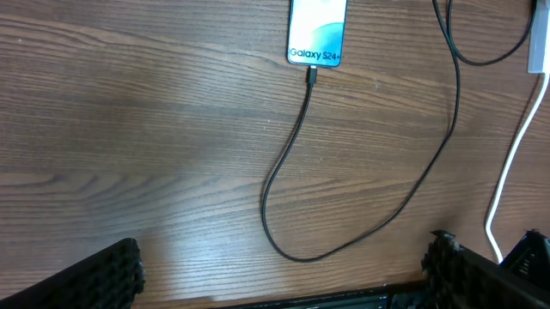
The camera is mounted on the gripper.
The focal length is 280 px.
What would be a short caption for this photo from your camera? Phone and cables on a wooden surface
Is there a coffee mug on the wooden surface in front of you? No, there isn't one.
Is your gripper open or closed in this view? Your gripper is open, with its two dark fingers spread wide apart.
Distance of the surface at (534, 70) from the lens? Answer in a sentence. The distance between the lens and the surface at (534, 70) is 483 millimetres.
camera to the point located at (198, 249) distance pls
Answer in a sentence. Along the camera's viewing axis, the point located at (198, 249) is 387 millimetres out.
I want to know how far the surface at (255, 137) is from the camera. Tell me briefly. The camera depth at the surface at (255, 137) is 373 millimetres.
